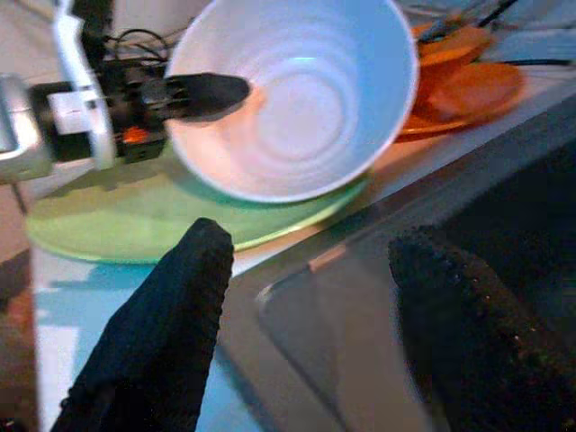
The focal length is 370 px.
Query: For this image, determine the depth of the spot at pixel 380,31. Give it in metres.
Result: 0.221 m
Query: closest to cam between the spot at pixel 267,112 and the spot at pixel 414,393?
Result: The spot at pixel 414,393
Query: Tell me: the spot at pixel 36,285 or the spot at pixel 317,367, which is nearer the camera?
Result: The spot at pixel 317,367
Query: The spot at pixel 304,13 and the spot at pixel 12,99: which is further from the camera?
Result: The spot at pixel 304,13
